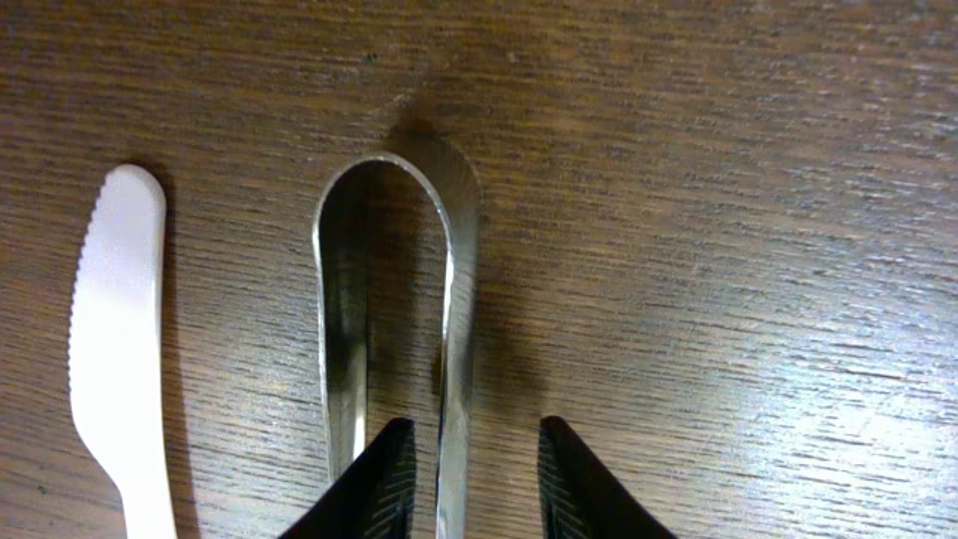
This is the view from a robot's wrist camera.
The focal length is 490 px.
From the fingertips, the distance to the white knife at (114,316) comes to 3.2 inches.
